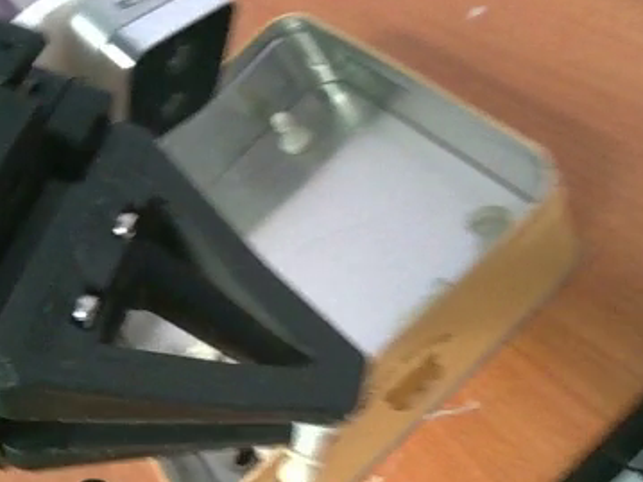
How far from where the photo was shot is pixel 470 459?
26.8cm

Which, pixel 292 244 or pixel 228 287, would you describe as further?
pixel 292 244

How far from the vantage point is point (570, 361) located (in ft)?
0.893

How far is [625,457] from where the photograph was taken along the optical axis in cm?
23.4

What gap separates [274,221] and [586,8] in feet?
0.593

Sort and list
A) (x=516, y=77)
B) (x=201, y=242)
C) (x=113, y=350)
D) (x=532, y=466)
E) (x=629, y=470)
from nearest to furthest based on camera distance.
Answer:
(x=113, y=350)
(x=201, y=242)
(x=629, y=470)
(x=532, y=466)
(x=516, y=77)

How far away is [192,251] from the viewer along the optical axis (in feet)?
0.512

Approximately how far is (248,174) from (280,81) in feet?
0.176

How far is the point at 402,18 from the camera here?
404 mm

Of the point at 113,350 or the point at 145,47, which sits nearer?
the point at 113,350

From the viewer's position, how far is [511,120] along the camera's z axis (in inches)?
13.34

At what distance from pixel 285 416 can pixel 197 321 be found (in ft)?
0.116

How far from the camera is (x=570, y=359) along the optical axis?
27.3 cm

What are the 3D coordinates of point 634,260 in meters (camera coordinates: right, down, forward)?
(0.119, 0.008, 0.282)

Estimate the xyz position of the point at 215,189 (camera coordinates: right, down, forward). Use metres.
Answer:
(-0.060, -0.029, 0.396)

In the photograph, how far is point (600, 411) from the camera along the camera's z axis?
259 mm

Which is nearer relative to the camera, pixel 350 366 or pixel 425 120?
pixel 350 366

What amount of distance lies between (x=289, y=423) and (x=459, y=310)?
119 millimetres

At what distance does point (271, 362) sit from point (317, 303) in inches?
6.48

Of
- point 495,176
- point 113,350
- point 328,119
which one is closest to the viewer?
point 113,350

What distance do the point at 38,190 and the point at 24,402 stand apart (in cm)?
4.2

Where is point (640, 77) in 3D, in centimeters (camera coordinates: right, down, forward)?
(13.7, -7.0, 32.2)

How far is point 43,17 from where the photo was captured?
167 mm
